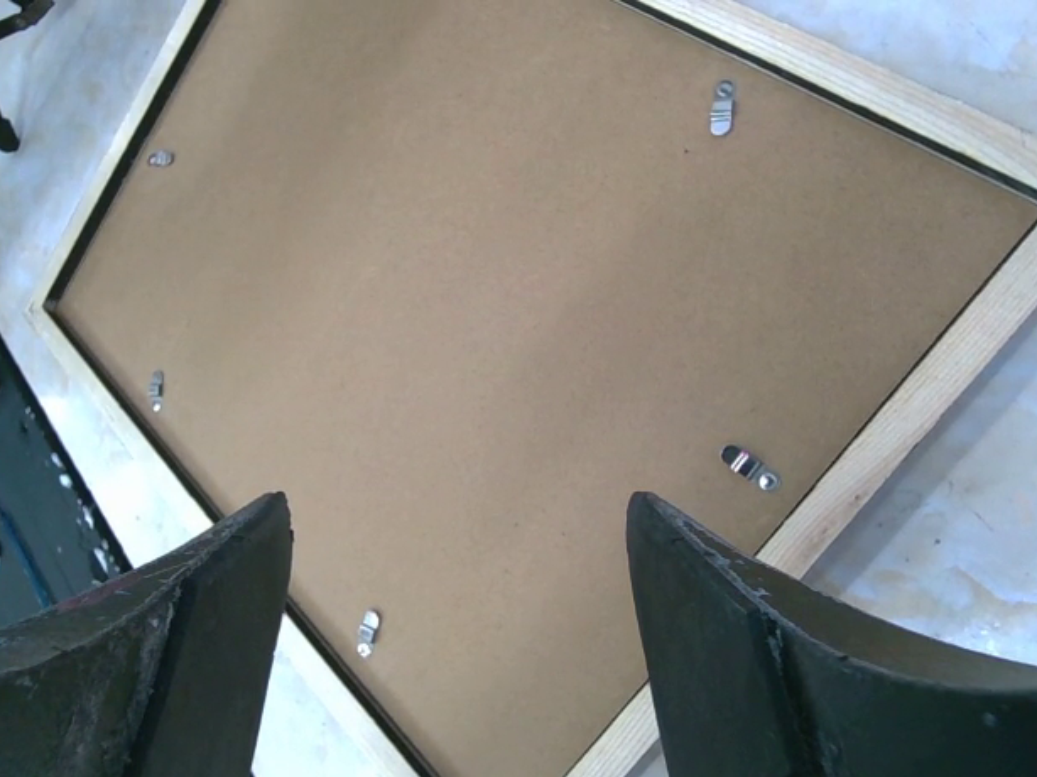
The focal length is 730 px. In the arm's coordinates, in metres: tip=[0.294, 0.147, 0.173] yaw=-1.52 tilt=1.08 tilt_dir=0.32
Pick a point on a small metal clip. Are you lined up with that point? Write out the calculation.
Small metal clip: at (723, 102)
Spot straight below the gripper: (639, 517)
Gap right in the picture: about 0.042 m
Gap up in the picture: about 0.160 m
Picture right, in the arm's axes = (cos(yaw), sin(yaw)) = (cos(-1.52), sin(-1.52)) = (0.051, -0.999)
Picture up, in the arm's axes = (-sin(yaw), cos(yaw)) = (0.999, 0.051)
Move = gap right * picture right + gap up * picture up = 0.042 * (0.051, -0.999) + 0.160 * (0.999, 0.051) = (0.162, -0.034) m
New position = tip + move = (0.294, 0.147) + (0.162, -0.034) = (0.456, 0.113) m
Length of the move = sqrt(0.162^2 + (-0.034)^2) = 0.166 m
Lined up (within 0.02 m)? 0.166 >= 0.02, so no
